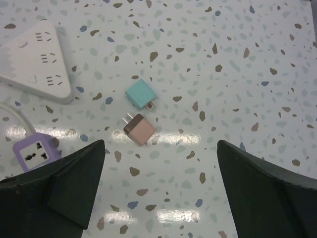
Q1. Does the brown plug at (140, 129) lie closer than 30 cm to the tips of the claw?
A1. yes

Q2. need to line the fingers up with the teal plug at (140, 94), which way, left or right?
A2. left

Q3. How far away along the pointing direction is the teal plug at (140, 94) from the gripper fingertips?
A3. 7.1 in

